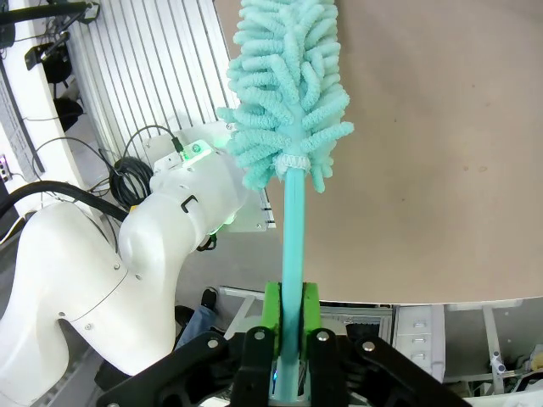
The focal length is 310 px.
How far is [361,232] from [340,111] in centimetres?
29.4

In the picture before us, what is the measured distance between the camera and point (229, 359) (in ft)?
0.32

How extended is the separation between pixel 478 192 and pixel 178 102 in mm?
537

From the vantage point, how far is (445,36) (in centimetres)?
23.7

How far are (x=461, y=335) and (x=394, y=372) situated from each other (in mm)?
1728

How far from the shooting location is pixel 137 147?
2.255 feet

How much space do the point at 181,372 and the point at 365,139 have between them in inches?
12.49

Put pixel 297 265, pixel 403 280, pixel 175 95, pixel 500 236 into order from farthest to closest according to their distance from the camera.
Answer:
pixel 175 95
pixel 403 280
pixel 500 236
pixel 297 265

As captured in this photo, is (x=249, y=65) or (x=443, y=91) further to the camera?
(x=443, y=91)

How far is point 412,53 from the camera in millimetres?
262

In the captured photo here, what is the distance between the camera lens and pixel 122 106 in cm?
63.7

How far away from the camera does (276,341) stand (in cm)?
11.1

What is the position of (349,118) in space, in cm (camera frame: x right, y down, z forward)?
(9.5, -10.5, 33.1)

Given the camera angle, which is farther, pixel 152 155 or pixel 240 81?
pixel 152 155

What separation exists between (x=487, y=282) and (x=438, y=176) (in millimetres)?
188

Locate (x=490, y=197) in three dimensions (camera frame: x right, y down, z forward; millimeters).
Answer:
(269, -16, 300)

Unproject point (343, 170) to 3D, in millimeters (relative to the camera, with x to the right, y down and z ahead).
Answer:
(96, -49, 369)

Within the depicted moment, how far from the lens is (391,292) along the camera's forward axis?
43.7 cm

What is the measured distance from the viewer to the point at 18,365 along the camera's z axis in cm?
21.2

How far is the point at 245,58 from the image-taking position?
0.465 feet

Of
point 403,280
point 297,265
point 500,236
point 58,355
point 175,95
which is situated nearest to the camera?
point 297,265

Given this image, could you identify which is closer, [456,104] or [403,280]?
[456,104]

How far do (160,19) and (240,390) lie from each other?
60.7 cm
